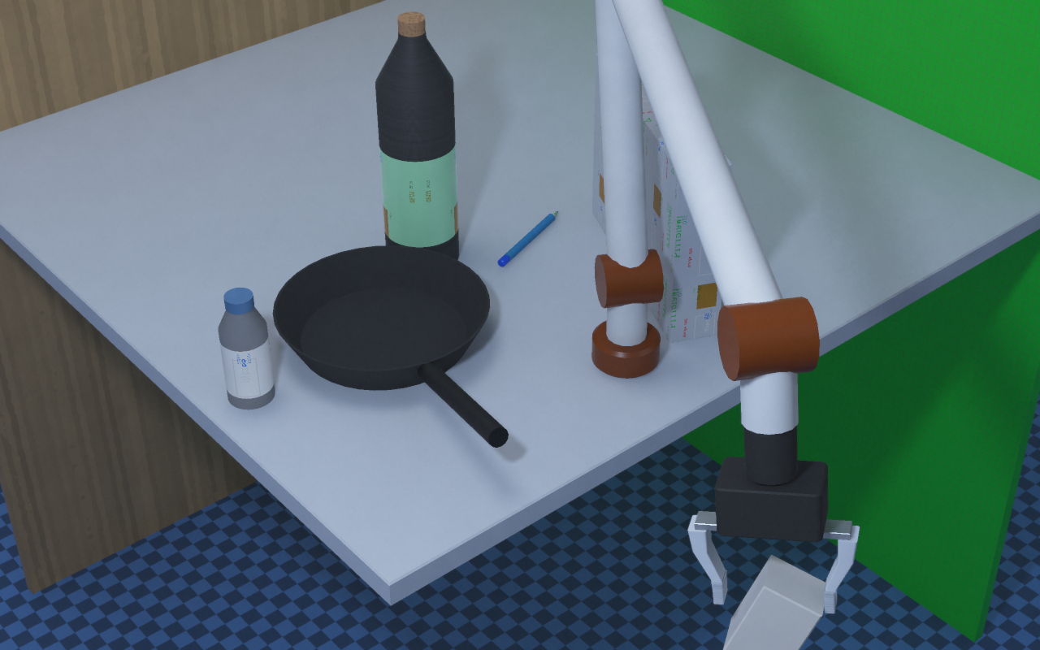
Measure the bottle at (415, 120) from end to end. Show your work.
True size ≈ 27.9 cm
Edge pixels: (412, 12), (420, 247)
Size in pixels = √((420 − 412)² + (247 − 12)²) = 235 px
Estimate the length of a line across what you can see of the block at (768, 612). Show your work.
True size ≈ 5.9 cm
Edge pixels: (744, 597), (807, 636)
Size in pixels = √((807 − 744)² + (636 − 597)²) = 74 px
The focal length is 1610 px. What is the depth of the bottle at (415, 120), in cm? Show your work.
Depth = focal length × true size / size in pixels = 1610 × 27.9 / 235 = 191.1 cm
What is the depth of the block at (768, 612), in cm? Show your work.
Depth = focal length × true size / size in pixels = 1610 × 5.9 / 74 = 128.4 cm
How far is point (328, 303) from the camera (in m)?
1.859
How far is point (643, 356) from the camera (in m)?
1.731
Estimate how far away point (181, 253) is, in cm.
195.3
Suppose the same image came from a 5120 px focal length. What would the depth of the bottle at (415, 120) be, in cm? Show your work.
Depth = focal length × true size / size in pixels = 5120 × 27.9 / 235 = 607.9 cm
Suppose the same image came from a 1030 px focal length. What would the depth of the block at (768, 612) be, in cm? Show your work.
Depth = focal length × true size / size in pixels = 1030 × 5.9 / 74 = 82.1 cm
